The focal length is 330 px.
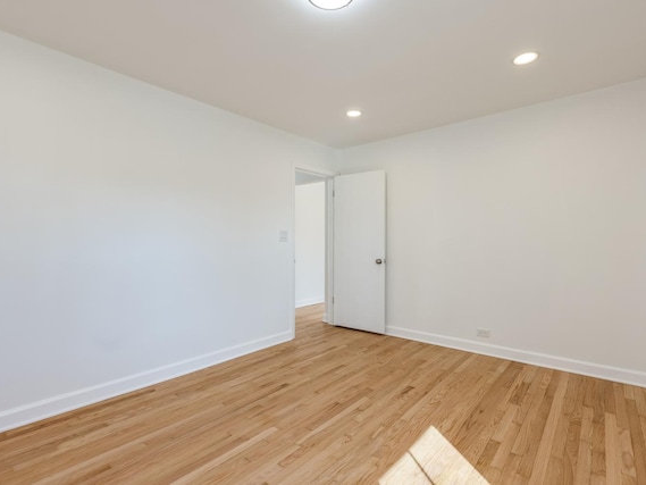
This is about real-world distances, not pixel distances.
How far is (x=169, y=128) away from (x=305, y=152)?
1.76 m

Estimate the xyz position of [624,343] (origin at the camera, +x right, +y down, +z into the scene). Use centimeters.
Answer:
(257, 86, 276)

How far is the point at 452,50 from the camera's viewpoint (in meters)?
2.28

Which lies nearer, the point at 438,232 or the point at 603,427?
the point at 603,427

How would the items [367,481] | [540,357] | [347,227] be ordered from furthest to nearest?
[347,227] > [540,357] > [367,481]

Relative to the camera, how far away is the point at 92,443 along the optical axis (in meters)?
2.03

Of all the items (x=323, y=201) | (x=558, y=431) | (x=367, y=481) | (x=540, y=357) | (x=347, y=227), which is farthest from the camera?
(x=323, y=201)

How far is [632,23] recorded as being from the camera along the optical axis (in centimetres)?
198

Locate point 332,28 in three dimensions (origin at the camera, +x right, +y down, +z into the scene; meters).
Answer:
(0.06, -1.33, 2.07)

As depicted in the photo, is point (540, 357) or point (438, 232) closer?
point (540, 357)

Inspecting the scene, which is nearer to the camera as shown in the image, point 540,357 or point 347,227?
point 540,357

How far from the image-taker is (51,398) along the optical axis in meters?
2.36

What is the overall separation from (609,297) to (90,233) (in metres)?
4.29

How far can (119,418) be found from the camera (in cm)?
231

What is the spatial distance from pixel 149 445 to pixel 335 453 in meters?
1.11

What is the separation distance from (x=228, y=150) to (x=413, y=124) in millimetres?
2064

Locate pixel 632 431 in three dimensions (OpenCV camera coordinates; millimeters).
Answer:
(1951, 1185, 2035)

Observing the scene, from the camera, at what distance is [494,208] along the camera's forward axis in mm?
3451

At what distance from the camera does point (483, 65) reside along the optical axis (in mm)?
2468

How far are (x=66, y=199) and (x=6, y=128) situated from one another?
0.53 metres

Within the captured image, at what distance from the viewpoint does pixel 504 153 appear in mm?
3390

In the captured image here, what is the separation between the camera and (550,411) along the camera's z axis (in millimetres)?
2288

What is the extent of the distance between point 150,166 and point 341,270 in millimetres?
2703
